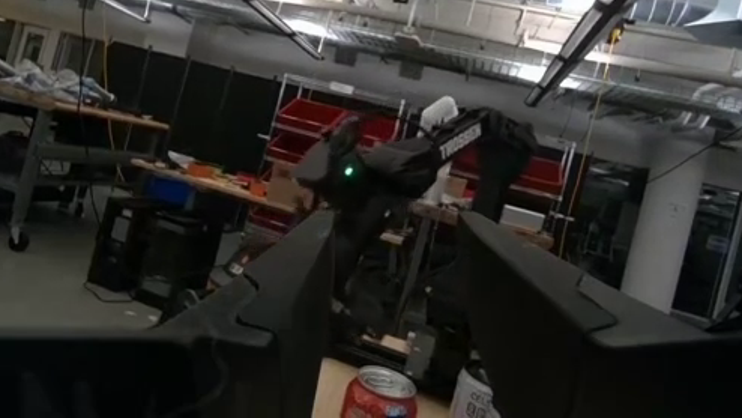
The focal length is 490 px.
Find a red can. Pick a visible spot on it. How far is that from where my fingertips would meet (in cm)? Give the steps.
Where the fingertips would meet: at (399, 237), depth ~ 11.0 cm
Red can: at (379, 394), depth ~ 41.7 cm
Forward = object depth - fingertip depth = 41.7 - 11.0 = 30.7 cm
Right of the fingertips ~ 1.1 cm
Down from the fingertips ~ 18.9 cm
Straight-line distance = sqrt(forward**2 + right**2 + down**2) = sqrt(30.7**2 + 1.1**2 + 18.9**2) = 36.1 cm
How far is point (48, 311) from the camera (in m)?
2.386
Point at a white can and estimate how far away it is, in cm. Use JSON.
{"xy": [473, 390], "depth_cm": 40.9}
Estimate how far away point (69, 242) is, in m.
3.424
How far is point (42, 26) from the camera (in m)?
4.857
